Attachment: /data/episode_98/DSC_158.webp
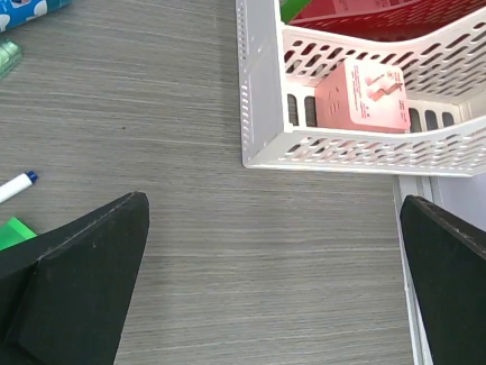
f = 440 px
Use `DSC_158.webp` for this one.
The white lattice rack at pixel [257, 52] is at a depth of 35 cm.
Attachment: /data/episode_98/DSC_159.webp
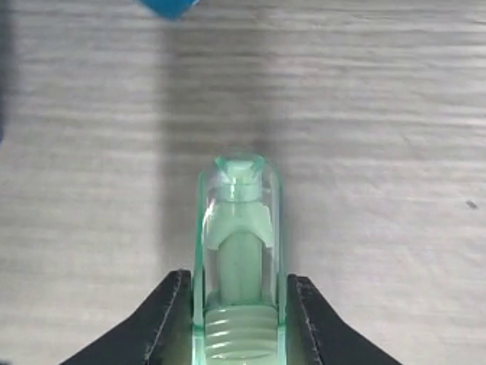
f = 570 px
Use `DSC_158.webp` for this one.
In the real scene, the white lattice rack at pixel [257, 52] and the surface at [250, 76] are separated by 2 cm, point to point.
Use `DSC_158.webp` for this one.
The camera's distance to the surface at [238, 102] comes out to 39 cm.
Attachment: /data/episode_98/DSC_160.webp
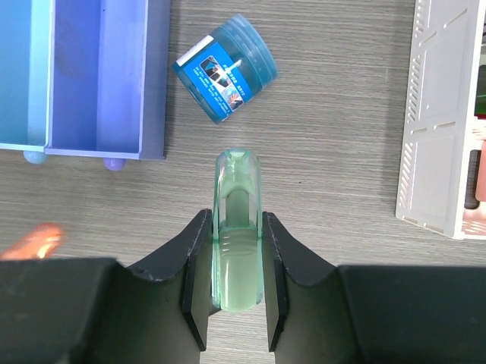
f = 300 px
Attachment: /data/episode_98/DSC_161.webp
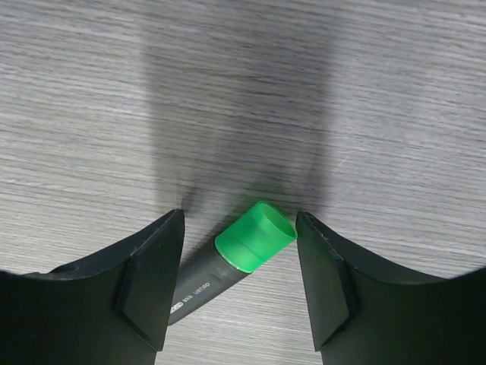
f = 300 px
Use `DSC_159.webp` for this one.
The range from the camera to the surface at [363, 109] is 16 cm.
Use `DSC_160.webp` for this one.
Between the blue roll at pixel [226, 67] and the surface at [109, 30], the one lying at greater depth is the surface at [109, 30].
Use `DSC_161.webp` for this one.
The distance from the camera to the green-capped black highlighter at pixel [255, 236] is 14 cm.
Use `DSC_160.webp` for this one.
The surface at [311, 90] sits 29 cm from the camera.
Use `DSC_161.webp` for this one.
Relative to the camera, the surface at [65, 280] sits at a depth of 6 cm.
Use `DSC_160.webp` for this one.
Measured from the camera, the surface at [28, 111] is 30 cm away.
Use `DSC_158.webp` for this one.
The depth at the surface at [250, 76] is 36 cm.
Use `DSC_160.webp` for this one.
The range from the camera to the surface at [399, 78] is 29 cm.
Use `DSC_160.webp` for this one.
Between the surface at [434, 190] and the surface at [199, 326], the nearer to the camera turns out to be the surface at [199, 326].
